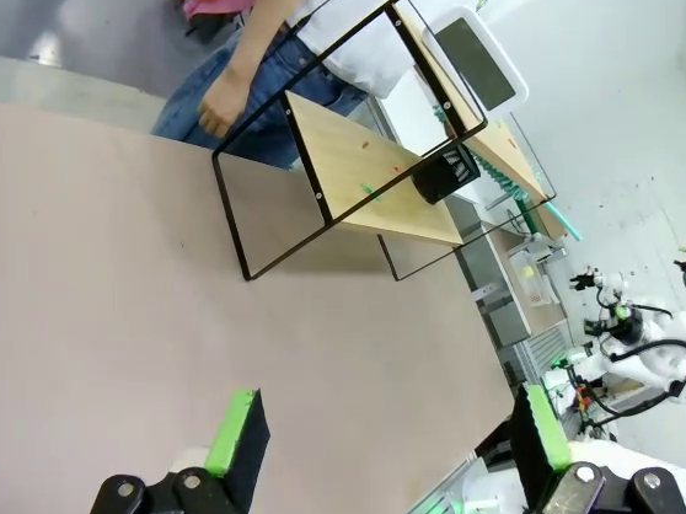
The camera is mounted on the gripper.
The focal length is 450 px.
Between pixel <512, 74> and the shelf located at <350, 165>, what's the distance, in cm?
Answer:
24.2 cm
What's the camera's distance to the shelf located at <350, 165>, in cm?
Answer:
59.2 cm
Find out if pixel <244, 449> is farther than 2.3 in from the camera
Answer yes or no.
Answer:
yes
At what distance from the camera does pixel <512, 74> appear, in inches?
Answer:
18.6 in
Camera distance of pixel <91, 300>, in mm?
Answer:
397 mm
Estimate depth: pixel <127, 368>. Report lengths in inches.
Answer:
15.6 in
